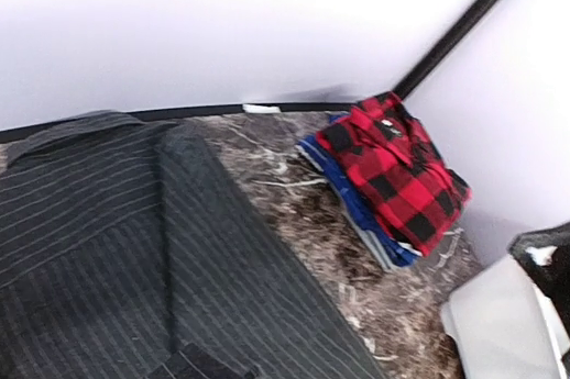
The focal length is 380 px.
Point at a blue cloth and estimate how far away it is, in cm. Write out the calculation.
Location: (361, 214)
Endpoints: (301, 140), (406, 265)
Size in the image = sqrt((406 - 301)**2 + (265 - 140)**2) = 163 px
Actual size ~ 22.3 cm
Distance = focal length * actual size / size in the image = 380 * 22.3 / 163 = 52.0 cm
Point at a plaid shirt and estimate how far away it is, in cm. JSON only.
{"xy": [383, 148], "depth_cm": 48.1}
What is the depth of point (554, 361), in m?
0.307
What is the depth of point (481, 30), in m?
0.568
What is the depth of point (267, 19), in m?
0.421
